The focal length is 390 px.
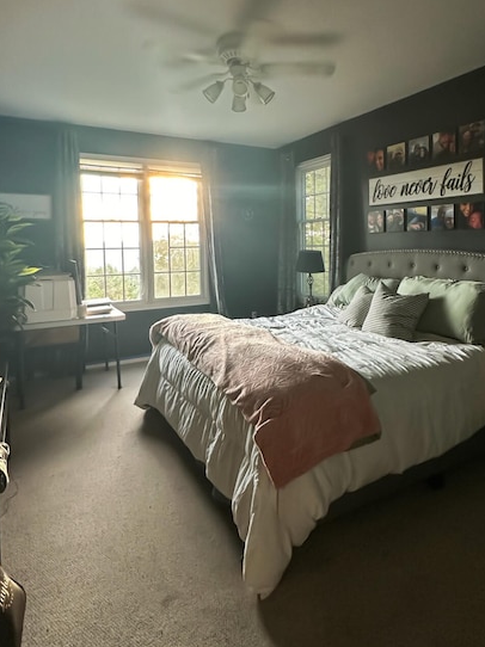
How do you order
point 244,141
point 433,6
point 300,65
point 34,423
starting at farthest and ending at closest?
point 244,141 > point 34,423 > point 300,65 > point 433,6

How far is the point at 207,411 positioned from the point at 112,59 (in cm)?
247

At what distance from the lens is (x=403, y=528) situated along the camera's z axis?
2.08 m

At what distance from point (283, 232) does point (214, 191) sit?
3.55 feet

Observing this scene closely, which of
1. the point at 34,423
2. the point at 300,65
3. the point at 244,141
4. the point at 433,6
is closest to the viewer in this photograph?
the point at 433,6

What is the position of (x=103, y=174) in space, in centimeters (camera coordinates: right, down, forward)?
(-165, -182, 447)

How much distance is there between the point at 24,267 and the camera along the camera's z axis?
3.41m

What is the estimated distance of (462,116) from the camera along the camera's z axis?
287 centimetres

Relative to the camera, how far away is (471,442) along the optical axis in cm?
238

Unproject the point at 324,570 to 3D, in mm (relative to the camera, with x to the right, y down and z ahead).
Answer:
(364, 1026, 1863)

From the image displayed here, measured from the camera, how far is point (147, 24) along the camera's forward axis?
2085 mm

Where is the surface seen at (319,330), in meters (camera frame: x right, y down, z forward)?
(0.63, 0.01, 3.15)

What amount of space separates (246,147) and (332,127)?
51.0 inches

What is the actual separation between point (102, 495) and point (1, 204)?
2.55 meters

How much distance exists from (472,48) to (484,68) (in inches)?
15.8

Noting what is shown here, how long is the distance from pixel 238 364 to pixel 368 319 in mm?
1384

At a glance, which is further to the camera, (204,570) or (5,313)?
(5,313)

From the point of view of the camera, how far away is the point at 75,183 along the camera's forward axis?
13.7ft

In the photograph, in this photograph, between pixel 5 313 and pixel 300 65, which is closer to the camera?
pixel 300 65

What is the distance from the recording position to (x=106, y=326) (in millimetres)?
4624

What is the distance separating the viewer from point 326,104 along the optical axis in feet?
11.3

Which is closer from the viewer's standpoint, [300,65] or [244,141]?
[300,65]

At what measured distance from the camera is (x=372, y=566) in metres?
1.87
